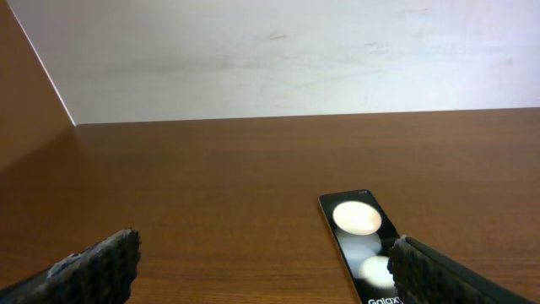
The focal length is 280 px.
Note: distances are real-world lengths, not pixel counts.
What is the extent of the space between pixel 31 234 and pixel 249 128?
38.3 centimetres

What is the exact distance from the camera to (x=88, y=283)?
0.230 ft

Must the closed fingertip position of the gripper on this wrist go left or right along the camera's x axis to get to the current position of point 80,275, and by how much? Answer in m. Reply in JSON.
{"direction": "left", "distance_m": 0.046}

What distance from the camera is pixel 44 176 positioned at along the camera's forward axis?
475 millimetres

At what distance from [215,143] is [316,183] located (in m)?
0.23

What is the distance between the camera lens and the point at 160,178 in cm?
44.3

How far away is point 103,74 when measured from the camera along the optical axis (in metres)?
0.61

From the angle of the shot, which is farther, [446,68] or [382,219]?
[446,68]

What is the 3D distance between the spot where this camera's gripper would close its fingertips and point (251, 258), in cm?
21.7

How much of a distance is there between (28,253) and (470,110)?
78.5 cm

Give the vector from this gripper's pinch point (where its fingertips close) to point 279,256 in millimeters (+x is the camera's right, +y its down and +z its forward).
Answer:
(11, 78, 200)

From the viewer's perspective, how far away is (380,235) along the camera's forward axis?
0.31 meters

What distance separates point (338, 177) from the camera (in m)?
0.41

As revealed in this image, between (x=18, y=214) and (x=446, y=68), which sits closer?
(x=18, y=214)

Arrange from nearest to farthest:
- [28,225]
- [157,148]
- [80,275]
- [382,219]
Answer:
1. [80,275]
2. [382,219]
3. [28,225]
4. [157,148]

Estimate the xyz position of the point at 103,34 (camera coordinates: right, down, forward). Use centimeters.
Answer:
(-34.9, -24.7, 56.6)

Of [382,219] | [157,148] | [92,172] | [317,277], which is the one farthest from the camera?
[157,148]

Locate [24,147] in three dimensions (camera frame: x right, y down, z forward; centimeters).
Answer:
(-50.2, -1.1, 55.2)

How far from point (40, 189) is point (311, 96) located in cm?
52.1

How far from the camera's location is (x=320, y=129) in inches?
21.68

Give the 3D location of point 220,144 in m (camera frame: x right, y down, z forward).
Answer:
(-0.096, -0.015, 0.526)

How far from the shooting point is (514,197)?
0.34m

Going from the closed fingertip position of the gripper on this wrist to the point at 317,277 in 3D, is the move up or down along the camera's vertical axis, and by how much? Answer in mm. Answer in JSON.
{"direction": "down", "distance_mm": 90}

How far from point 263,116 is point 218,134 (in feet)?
0.40

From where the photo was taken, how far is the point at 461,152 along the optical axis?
44.2 cm

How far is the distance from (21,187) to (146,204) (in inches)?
9.70

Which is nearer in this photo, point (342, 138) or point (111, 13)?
point (342, 138)
